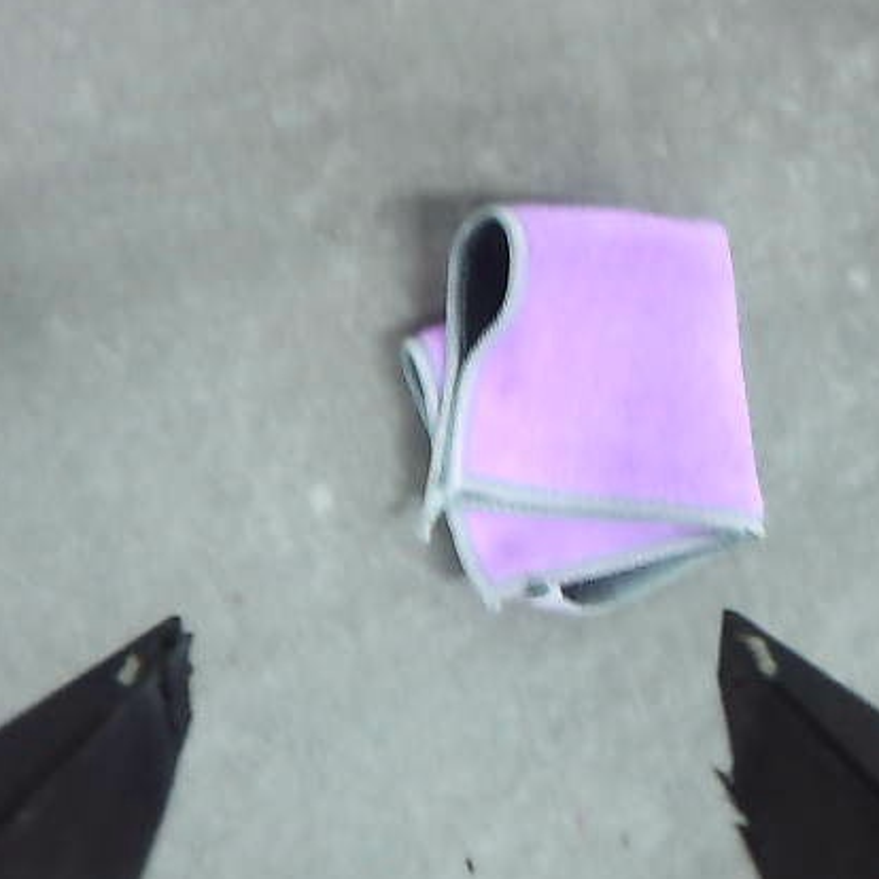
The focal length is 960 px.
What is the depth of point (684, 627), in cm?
37.9
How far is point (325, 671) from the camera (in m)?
0.333
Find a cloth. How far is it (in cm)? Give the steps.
Pixel: (578, 385)
Edge pixels: (554, 208), (603, 606)
Apparent size = sqrt((603 - 554)**2 + (606 - 208)**2) = 401 px
Actual size ~ 14.4 cm
Distance from the camera = focal length * actual size / apparent size = 960 * 14.4 / 401 = 34.5 cm
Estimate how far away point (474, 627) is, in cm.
35.2
